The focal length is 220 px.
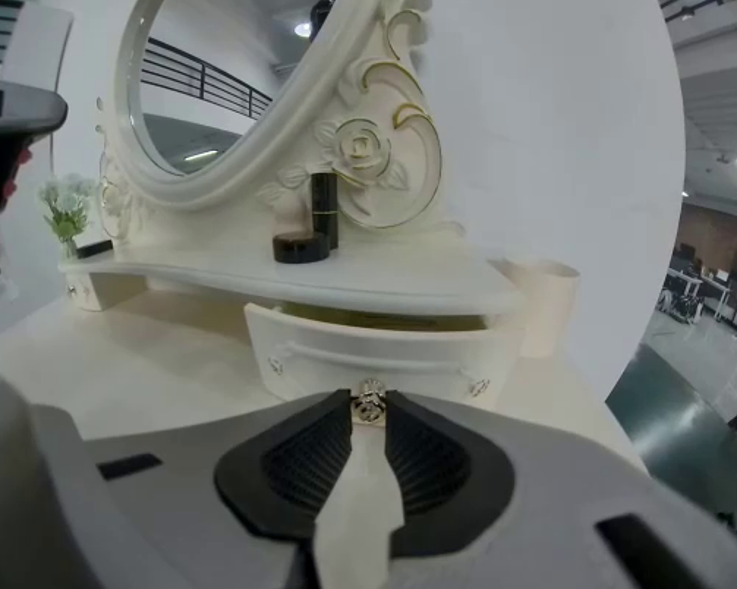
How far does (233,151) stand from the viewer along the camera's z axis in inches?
8.26

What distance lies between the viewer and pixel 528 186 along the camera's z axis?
217 millimetres

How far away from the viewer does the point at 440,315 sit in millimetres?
124

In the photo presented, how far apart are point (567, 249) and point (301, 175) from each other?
0.366 meters

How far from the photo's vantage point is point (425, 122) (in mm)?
183

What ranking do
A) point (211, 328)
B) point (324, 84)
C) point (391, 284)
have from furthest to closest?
point (211, 328) > point (324, 84) > point (391, 284)

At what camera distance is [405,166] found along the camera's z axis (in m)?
0.203

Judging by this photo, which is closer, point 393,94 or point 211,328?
point 393,94

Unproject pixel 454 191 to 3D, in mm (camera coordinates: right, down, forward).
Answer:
(103, -122, 237)

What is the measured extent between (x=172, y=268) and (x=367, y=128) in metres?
0.234

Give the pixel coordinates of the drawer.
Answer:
(367, 352)

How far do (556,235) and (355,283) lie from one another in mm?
289

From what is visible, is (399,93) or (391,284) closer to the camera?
(391,284)

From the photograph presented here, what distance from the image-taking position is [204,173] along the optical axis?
8.82 inches

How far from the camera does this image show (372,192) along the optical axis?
8.63 inches

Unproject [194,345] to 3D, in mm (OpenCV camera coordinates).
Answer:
(-199, 60, 211)

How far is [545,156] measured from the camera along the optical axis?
0.646 ft

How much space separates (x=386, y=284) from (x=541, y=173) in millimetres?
256
